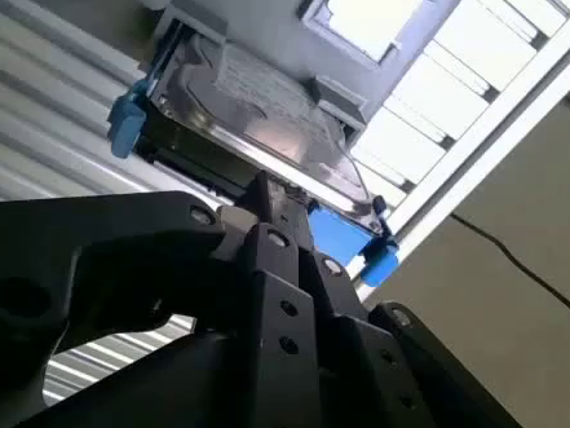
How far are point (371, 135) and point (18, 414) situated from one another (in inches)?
11.89

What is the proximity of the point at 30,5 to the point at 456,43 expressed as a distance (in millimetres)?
252

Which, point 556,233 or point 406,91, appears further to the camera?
point 556,233

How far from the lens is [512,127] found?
1.133 feet

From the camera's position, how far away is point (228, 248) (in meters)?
0.12

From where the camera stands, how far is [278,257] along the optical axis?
0.376ft

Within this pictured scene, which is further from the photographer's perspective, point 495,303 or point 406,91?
point 495,303

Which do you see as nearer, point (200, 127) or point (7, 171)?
point (200, 127)

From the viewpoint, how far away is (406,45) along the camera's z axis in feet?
1.00

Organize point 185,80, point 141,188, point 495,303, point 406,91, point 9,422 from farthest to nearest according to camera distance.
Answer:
point 495,303 > point 141,188 > point 406,91 > point 185,80 > point 9,422

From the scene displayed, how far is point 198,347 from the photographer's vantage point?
0.09 meters

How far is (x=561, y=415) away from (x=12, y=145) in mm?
1503

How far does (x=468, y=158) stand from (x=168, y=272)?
300 millimetres

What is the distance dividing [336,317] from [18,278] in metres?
0.06

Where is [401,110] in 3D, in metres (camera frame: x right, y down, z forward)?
(0.074, -0.066, 0.335)

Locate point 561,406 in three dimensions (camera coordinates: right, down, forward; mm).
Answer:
(717, 501, 1354)

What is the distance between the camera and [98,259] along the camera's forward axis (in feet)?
0.29

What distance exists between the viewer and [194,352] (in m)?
0.08

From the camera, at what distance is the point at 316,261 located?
0.13m

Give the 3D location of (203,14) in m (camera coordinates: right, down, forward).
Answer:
(-0.044, -0.106, 0.272)

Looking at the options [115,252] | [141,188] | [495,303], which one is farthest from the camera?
[495,303]

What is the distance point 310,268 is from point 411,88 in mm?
232

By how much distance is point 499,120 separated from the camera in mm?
345
